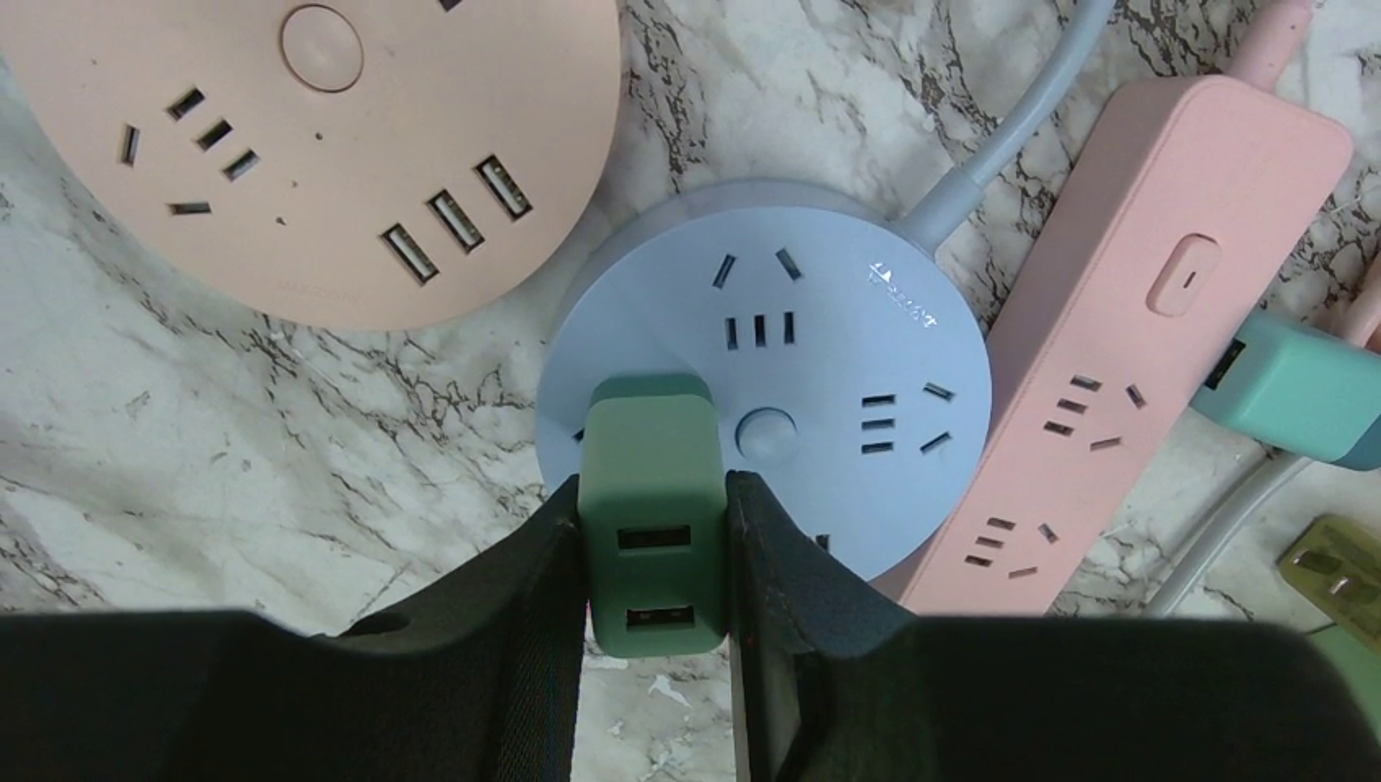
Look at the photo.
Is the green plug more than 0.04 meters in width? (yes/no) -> No
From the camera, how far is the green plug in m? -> 0.13 meters
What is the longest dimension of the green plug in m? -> 0.06 meters
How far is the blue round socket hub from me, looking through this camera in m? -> 0.15 meters
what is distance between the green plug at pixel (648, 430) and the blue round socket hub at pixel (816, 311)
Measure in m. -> 0.05 meters
